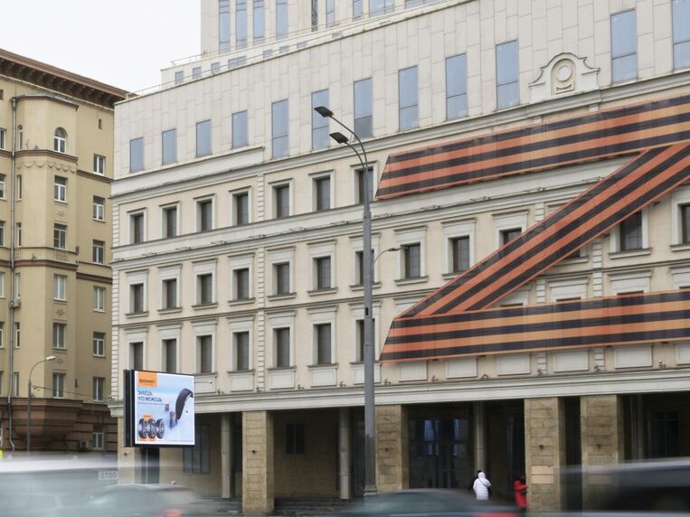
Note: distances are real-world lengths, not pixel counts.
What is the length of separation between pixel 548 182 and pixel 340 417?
1237 cm

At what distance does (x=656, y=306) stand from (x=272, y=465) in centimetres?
1572

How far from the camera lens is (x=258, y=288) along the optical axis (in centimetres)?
4571

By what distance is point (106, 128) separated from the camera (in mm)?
65493

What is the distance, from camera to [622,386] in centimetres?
3709

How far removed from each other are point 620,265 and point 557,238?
2.14 m

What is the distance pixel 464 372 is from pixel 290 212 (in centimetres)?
940

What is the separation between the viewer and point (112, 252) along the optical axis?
176ft

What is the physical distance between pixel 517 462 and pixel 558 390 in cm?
649

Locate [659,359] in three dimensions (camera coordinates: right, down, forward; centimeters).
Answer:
(913, 296, 3667)

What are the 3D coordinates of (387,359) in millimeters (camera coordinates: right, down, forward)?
(1419, 3407, 41917)

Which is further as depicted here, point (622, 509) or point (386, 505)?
point (386, 505)

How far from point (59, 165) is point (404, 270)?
25.6 m

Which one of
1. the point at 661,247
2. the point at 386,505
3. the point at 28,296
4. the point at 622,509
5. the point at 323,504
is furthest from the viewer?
the point at 28,296

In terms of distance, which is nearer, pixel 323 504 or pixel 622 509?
pixel 622 509

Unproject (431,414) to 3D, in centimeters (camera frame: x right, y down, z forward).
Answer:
(316, 571, 4543)

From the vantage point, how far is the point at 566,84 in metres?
39.8

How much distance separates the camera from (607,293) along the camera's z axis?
124 ft

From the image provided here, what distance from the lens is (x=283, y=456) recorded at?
1883 inches

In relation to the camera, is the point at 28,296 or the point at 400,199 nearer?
the point at 400,199

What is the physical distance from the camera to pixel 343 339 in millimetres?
43036

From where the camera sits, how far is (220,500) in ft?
152

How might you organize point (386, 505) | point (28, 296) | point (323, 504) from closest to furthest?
point (386, 505), point (323, 504), point (28, 296)
